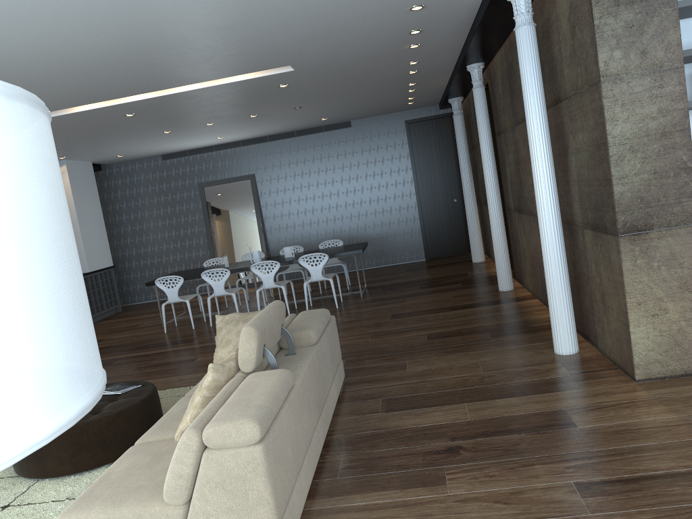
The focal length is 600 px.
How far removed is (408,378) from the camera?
16.1 ft

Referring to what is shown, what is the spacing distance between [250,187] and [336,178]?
179 centimetres

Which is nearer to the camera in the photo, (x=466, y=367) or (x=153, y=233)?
(x=466, y=367)

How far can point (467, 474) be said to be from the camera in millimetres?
3174

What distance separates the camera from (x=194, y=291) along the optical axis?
12694 mm

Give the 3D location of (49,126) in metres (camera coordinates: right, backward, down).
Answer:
(-0.37, -0.74, -0.16)

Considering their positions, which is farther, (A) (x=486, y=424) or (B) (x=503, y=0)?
(B) (x=503, y=0)

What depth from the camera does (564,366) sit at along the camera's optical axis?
180 inches

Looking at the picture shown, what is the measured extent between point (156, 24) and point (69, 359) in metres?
4.27

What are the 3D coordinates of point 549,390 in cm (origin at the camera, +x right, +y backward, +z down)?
(141, -415, 91)

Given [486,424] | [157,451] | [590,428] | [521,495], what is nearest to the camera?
[521,495]

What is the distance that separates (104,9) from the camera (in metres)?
3.90

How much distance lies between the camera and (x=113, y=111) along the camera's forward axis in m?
7.19

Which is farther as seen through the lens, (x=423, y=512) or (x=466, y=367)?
(x=466, y=367)

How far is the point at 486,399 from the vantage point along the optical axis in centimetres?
418

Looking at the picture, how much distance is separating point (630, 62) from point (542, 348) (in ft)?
7.89

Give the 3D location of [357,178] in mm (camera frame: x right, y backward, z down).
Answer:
(238, -12067, -1640)

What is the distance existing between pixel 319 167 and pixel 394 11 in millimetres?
7178

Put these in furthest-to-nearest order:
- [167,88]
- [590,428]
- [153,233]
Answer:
1. [153,233]
2. [167,88]
3. [590,428]

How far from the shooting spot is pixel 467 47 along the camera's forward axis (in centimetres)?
652

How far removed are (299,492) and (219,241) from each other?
32.3ft

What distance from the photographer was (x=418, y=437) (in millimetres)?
3729

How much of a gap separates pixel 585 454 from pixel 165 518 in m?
2.13
